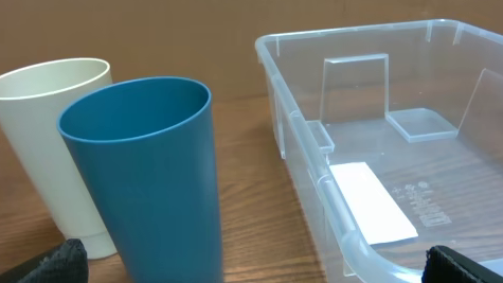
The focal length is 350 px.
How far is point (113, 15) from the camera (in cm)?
53.5
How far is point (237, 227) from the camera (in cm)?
34.4
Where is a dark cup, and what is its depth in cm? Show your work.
Pixel: (157, 197)
Opposite edges: (106, 223), (215, 170)
Size in the image = sqrt((215 - 106)^2 + (223 - 170)^2) = 121 px
Real size ≈ 7.2 cm
Depth = focal length * real size / size in the image = 350 * 7.2 / 121 = 20.8 cm
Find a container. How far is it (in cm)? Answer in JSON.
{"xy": [423, 172], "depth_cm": 39.8}
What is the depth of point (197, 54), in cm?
58.0
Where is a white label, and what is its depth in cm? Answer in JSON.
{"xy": [385, 225], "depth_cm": 32.8}
